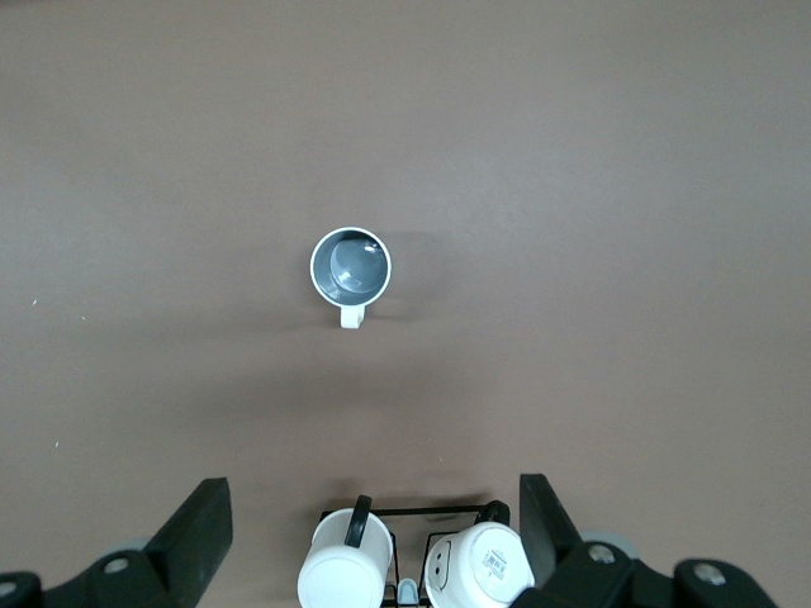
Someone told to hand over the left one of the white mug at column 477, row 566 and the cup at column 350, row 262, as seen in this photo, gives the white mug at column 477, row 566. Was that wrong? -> Yes.
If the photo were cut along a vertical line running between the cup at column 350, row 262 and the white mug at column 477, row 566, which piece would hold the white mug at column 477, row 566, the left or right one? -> Right.
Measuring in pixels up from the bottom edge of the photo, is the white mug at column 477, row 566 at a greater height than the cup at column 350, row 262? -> No.
